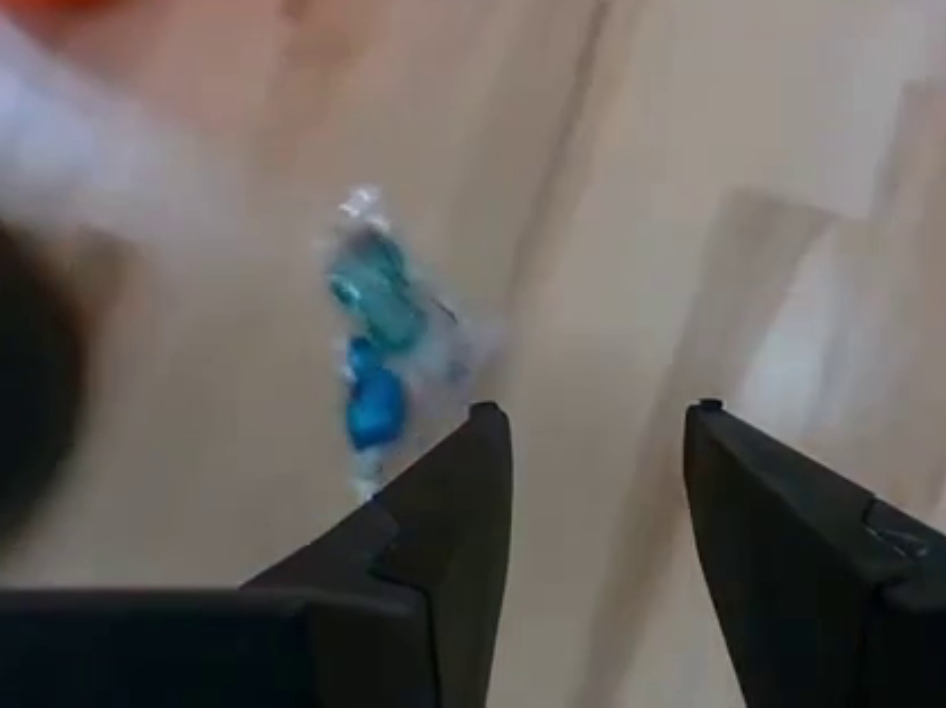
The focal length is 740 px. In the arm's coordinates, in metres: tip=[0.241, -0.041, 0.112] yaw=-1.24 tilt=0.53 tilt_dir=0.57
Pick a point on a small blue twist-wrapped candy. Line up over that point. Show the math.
Small blue twist-wrapped candy: pixel (363, 349)
Going straight down, the gripper lands at: (624, 433)
Gap right in the picture ≈ -0.084 m
Gap up in the picture ≈ 0.028 m
Picture right, in the arm's axes = (cos(yaw), sin(yaw)) = (cos(-1.24), sin(-1.24)) = (0.325, -0.946)
Picture up, in the arm's axes = (-sin(yaw), cos(yaw)) = (0.946, 0.325)
Move = gap right · picture right + gap up · picture up = -0.084 · (0.325, -0.946) + 0.028 · (0.946, 0.325) = (-0.001, 0.089) m
New position = tip + move = (0.241, -0.041) + (-0.001, 0.089) = (0.240, 0.048) m
Length of the move = √((-0.001)² + 0.089²) = 0.089 m
Lined up before moving (within 0.02 m)? 0.089 ≥ 0.02, so no
